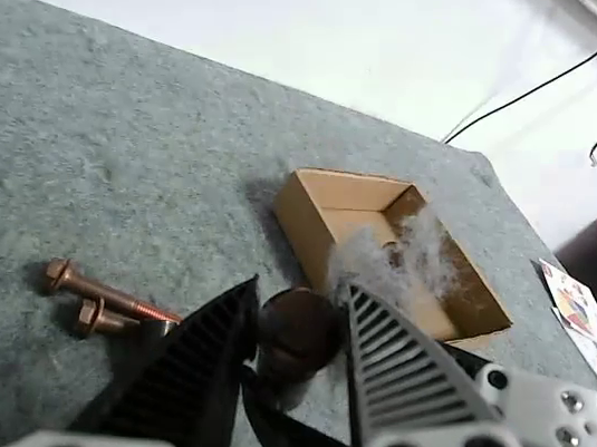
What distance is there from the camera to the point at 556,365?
487mm

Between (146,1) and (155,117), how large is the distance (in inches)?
4.82

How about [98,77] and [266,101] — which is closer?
[98,77]

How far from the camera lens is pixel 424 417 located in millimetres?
83

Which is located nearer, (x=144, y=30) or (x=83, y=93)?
(x=83, y=93)

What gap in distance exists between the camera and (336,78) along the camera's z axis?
1.899 feet

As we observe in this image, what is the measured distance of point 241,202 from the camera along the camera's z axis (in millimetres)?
372

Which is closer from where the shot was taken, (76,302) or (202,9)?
(76,302)

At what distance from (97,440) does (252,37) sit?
47.5cm

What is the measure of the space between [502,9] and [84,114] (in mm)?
493

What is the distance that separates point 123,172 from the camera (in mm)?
323

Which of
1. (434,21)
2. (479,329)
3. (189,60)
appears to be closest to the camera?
(479,329)

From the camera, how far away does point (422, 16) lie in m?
0.56

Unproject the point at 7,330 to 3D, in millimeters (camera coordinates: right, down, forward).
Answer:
(-127, 47, 219)

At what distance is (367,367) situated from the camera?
0.10 m

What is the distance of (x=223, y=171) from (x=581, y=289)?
51.8cm

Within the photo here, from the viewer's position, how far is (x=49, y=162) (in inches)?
11.59

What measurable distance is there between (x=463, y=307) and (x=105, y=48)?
0.36 metres

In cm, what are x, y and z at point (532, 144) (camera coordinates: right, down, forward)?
(38.4, -13.0, 83.8)

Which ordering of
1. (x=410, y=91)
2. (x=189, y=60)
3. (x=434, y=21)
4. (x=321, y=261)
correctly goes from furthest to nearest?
(x=410, y=91) → (x=434, y=21) → (x=189, y=60) → (x=321, y=261)

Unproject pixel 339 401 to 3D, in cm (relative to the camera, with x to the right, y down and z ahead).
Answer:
(2.4, 10.5, 29.6)

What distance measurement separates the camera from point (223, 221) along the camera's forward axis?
1.139 feet

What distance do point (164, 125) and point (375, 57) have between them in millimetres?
296
